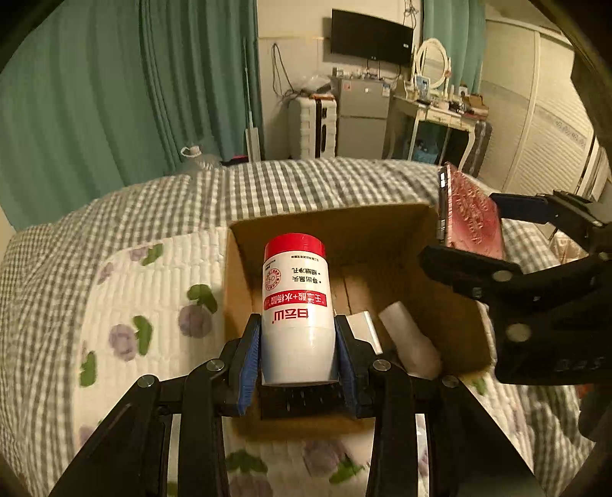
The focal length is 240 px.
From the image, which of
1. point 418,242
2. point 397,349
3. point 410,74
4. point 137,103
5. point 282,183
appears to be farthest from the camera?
point 410,74

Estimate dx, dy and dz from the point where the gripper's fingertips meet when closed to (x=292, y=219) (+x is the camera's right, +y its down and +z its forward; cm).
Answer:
(-0.4, -7.4, 8.9)

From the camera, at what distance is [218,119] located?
1629 mm

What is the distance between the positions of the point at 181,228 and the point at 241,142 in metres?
1.854

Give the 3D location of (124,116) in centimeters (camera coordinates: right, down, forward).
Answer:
(-112.7, -95.2, 100.2)

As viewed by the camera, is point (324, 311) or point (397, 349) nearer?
point (324, 311)

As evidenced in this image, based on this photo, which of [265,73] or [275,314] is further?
[265,73]

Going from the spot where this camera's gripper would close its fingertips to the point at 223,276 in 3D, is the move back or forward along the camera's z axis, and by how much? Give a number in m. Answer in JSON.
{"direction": "forward", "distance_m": 0.048}

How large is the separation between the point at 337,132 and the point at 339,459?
179.7 cm

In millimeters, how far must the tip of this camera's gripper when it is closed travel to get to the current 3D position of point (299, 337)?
37

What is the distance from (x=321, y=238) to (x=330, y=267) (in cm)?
6.4

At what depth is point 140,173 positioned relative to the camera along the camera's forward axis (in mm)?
1297

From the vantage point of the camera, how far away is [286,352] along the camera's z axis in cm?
9.3

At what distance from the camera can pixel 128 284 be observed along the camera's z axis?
26.7cm

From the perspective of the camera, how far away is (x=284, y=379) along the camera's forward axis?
0.298 ft

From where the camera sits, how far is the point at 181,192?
396mm

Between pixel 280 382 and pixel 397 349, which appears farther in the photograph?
pixel 397 349

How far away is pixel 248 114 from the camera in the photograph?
66.12 inches

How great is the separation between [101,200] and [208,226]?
32.2 centimetres

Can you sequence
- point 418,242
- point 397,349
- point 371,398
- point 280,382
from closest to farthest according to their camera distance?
point 371,398
point 280,382
point 397,349
point 418,242

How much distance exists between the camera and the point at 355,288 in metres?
0.288

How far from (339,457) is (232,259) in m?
0.233

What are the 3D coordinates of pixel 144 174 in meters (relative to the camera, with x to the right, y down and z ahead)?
(-1.108, -0.627, 1.362)

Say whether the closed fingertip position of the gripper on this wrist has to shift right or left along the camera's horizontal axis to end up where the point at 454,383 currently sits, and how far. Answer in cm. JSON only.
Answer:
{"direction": "right", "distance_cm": 5.4}

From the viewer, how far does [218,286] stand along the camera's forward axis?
287mm

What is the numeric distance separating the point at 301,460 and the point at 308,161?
0.499 m

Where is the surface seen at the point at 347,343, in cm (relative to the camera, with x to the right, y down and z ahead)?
(2.1, 3.5, 9.4)
